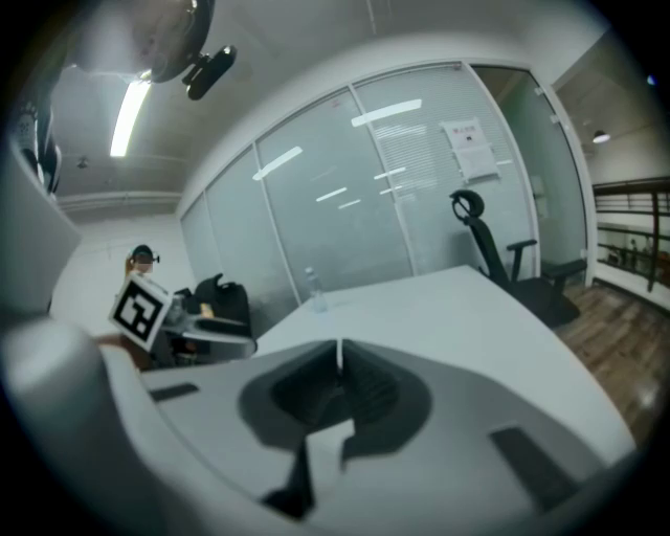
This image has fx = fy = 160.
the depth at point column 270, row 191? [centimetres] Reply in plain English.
Point column 270, row 191 is at a depth of 134.7 centimetres.
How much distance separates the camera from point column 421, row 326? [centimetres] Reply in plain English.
Relative to the camera, point column 421, row 326 sits at a depth of 42.9 centimetres.
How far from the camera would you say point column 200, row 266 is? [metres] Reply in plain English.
The depth of point column 200, row 266 is 2.047 metres.
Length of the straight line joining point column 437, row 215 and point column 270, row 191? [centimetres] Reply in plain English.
The distance from point column 437, row 215 to point column 270, row 191 is 143.6 centimetres.
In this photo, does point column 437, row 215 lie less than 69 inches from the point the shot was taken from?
Yes.
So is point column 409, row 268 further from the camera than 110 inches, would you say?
No.
